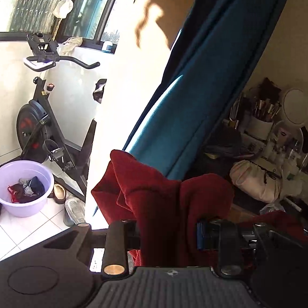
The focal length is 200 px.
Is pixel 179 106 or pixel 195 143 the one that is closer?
pixel 179 106

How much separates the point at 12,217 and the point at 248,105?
1456mm

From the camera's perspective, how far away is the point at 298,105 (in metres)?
0.78

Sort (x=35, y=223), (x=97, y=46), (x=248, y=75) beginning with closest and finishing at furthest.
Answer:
1. (x=248, y=75)
2. (x=35, y=223)
3. (x=97, y=46)

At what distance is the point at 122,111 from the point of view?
23.03 inches

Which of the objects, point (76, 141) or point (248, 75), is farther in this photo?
point (76, 141)

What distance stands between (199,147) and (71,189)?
1041 mm

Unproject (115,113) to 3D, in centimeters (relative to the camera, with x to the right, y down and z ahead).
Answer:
(-12.1, -12.8, 60.9)

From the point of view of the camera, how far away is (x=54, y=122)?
3.831 feet

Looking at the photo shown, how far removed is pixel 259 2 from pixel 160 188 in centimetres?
50.3

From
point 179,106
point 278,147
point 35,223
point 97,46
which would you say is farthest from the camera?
point 97,46

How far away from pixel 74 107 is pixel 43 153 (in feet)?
1.32

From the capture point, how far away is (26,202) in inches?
42.80

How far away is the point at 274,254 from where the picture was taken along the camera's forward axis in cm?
5.8

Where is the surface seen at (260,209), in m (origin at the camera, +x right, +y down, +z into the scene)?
(0.359, 0.188, 0.589)

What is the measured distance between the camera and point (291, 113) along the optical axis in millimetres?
794

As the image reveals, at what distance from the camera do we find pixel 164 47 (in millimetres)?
472

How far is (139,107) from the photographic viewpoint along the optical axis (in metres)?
0.54

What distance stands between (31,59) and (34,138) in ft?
1.77

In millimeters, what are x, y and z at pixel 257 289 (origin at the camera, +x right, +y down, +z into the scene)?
(30, 40, 43)

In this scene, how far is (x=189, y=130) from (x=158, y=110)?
0.351 feet

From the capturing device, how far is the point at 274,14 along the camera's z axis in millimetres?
389

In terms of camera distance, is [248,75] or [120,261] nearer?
[120,261]
